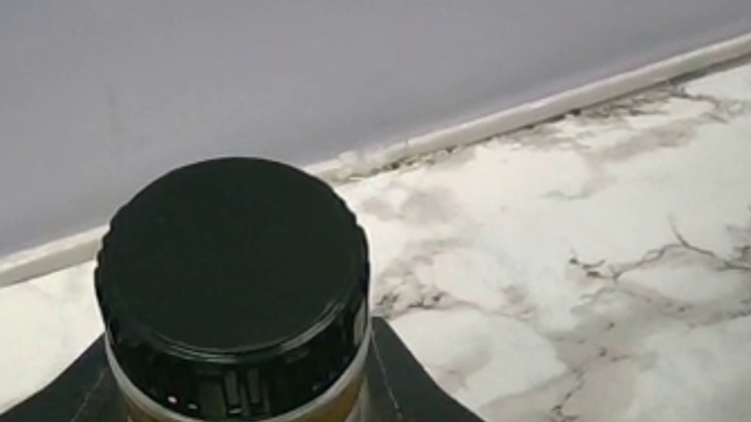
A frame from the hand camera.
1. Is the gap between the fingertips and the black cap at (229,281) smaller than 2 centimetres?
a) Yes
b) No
b) No
